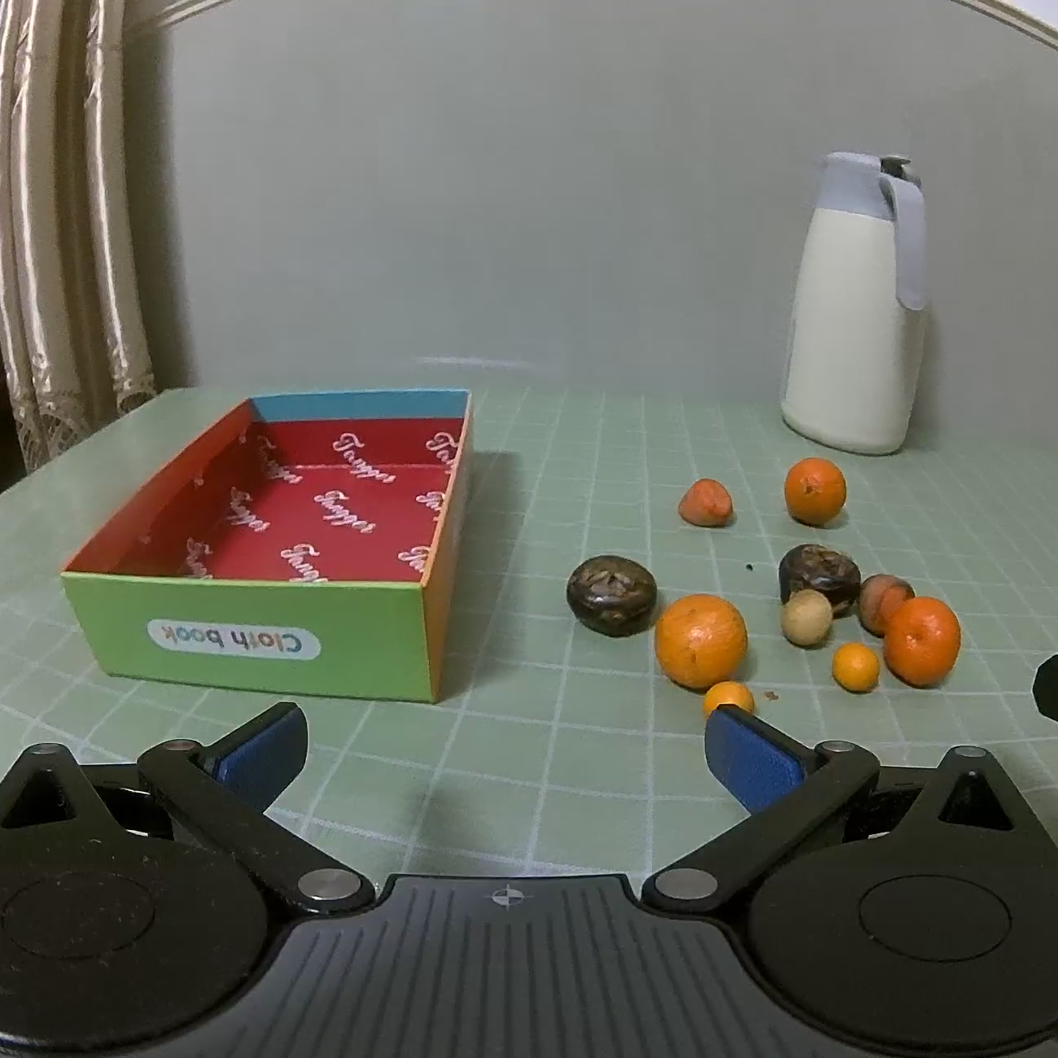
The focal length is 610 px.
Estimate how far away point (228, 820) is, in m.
0.071
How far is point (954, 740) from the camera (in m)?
0.205
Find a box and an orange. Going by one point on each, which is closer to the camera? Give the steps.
Box: pixel (289, 556), depth ≈ 33.2 cm
Orange: pixel (701, 637), depth ≈ 23.1 cm
Comparison: 23.1 < 33.2
Closer to the camera: orange
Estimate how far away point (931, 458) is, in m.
0.478
